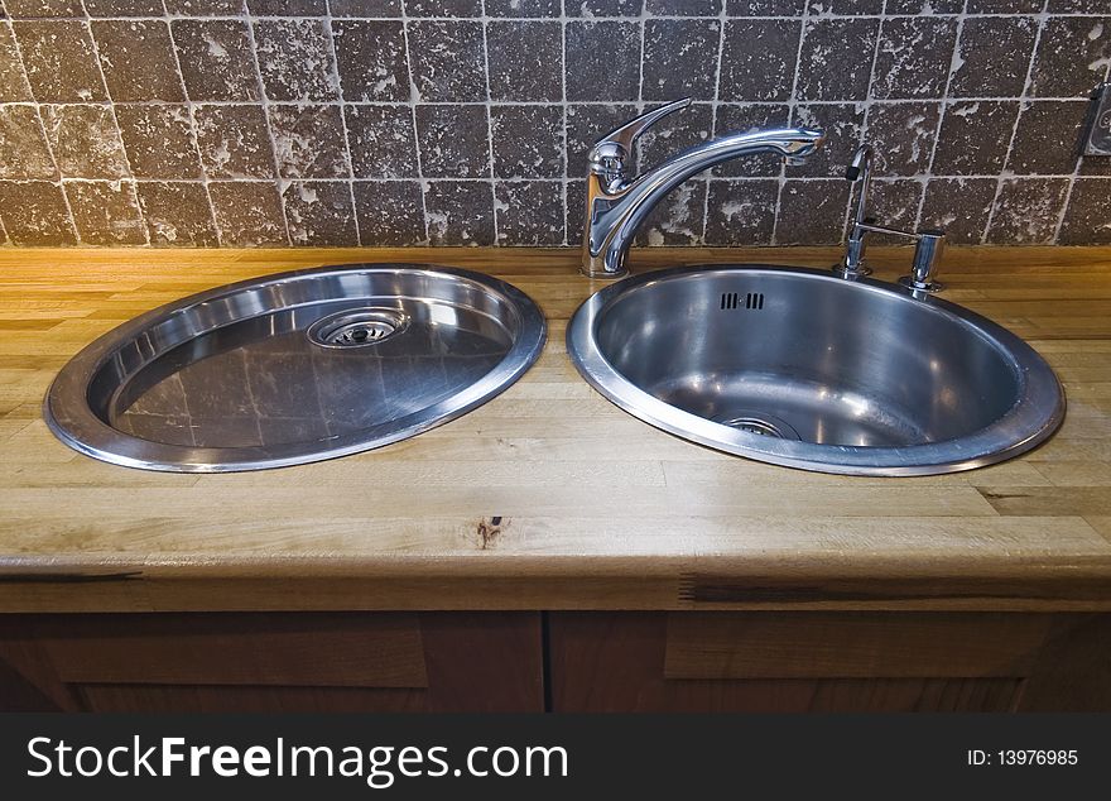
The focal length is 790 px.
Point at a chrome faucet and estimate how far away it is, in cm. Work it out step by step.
Location: (648, 188)
Edges: (585, 226), (817, 130)
Apparent size = sqrt((817 - 585)^2 + (226 - 130)^2) = 251 px
True size: about 25.1 cm
Depth = focal length * true size / apparent size = 790 * 25.1 / 251 = 79.0 cm
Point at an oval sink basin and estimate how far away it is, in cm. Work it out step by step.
Location: (294, 367)
Edges: (48, 412), (544, 325)
Apparent size = sqrt((544 - 48)^2 + (412 - 325)^2) = 504 px
True size: about 49.2 cm
Depth = focal length * true size / apparent size = 790 * 49.2 / 504 = 77.1 cm
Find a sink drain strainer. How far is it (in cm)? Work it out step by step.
Location: (356, 327)
Edges: (307, 334), (408, 321)
Apparent size = sqrt((408 - 307)^2 + (334 - 321)^2) = 102 px
True size: about 11.0 cm
Depth = focal length * true size / apparent size = 790 * 11.0 / 102 = 85.2 cm
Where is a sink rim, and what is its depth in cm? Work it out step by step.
Location: (244, 459)
Edges: (43, 417), (543, 341)
Apparent size = sqrt((543 - 43)^2 + (417 - 341)^2) = 506 px
True size: about 39.1 cm
Depth = focal length * true size / apparent size = 790 * 39.1 / 506 = 61.0 cm
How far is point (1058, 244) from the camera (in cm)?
88.7
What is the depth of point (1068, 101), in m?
0.818
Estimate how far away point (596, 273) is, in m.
0.843
